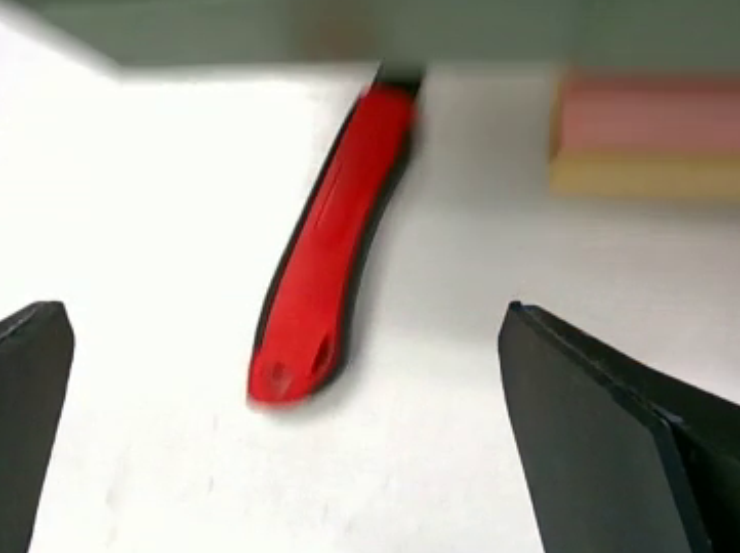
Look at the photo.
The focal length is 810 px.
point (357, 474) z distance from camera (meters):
0.335
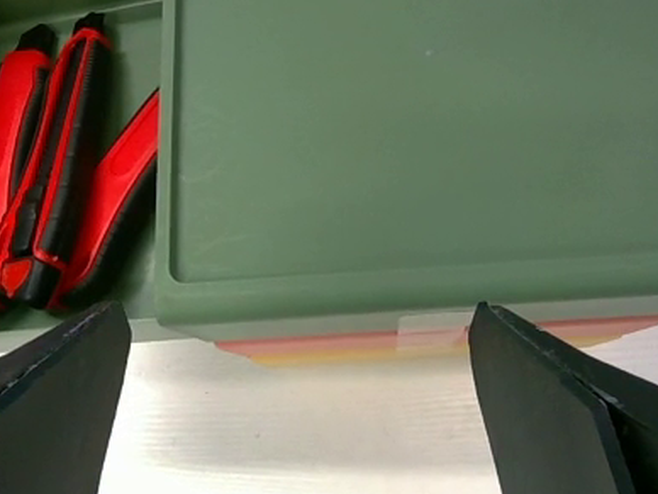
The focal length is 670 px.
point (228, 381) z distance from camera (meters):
0.434
